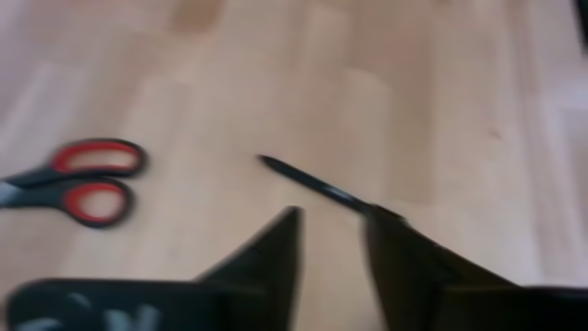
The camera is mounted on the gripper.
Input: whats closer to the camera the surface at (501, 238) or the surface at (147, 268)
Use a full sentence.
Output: Of the surface at (501, 238) and the surface at (147, 268), the lower depth value goes to the surface at (147, 268).
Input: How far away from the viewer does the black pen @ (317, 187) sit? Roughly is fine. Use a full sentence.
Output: From where the picture was taken, the black pen @ (317, 187) is about 25 cm away.
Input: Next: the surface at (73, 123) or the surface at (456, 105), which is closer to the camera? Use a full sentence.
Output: Measured from the camera, the closer of the surface at (73, 123) and the surface at (456, 105) is the surface at (73, 123).
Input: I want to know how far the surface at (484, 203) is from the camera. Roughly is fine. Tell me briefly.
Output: The scene depth at the surface at (484, 203) is 27 cm.
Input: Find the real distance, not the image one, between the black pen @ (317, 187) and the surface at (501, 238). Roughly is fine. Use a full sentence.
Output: distance from the black pen @ (317, 187) to the surface at (501, 238) is roughly 17 cm
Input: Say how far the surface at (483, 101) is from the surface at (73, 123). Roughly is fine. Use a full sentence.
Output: The real-world distance between the surface at (483, 101) and the surface at (73, 123) is approximately 40 cm.
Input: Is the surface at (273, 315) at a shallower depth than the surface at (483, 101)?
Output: yes
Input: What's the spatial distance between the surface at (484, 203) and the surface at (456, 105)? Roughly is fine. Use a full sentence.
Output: Between the surface at (484, 203) and the surface at (456, 105), the distance is 10 cm.
